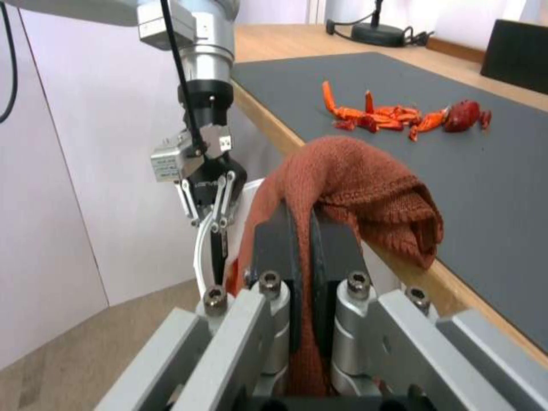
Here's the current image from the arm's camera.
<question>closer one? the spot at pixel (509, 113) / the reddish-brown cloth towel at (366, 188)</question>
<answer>The reddish-brown cloth towel at (366, 188)</answer>
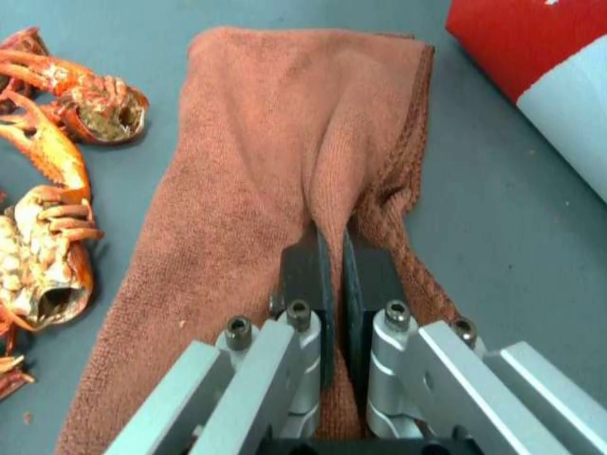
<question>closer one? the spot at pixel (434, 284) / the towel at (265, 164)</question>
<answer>The spot at pixel (434, 284)</answer>
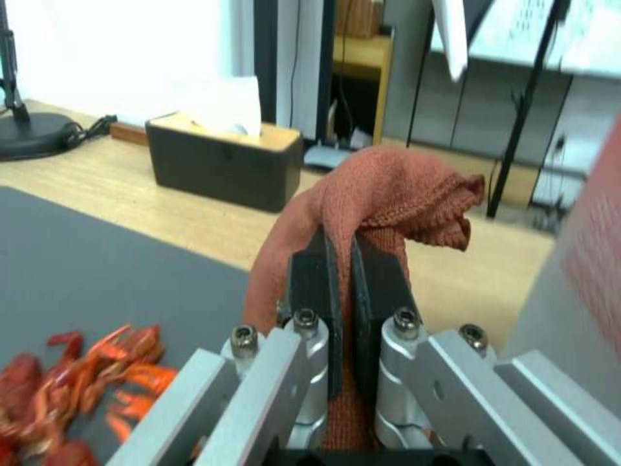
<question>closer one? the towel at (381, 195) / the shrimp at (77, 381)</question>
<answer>The towel</answer>
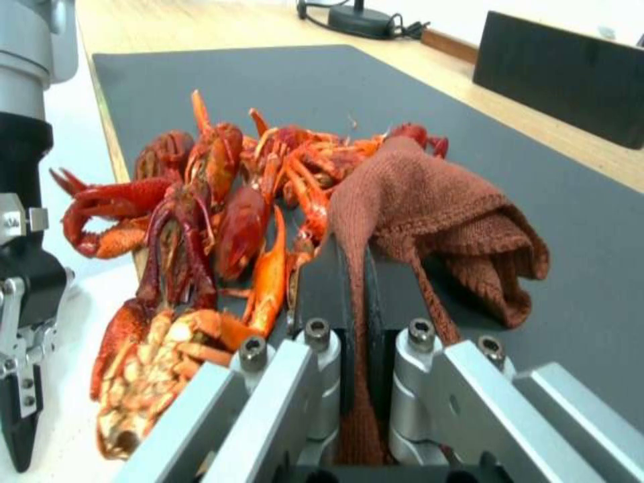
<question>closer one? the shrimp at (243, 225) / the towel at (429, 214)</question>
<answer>The towel</answer>
